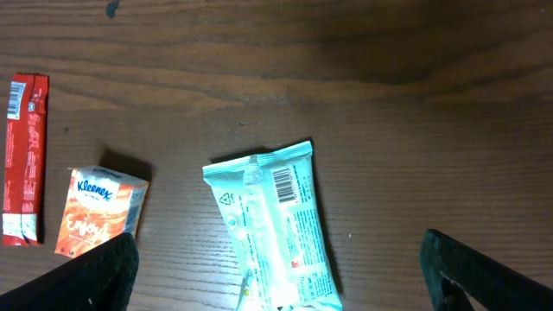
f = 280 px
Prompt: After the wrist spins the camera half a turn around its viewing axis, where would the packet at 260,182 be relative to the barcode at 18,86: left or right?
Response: left

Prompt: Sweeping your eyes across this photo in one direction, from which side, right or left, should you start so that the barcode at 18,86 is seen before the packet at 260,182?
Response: left

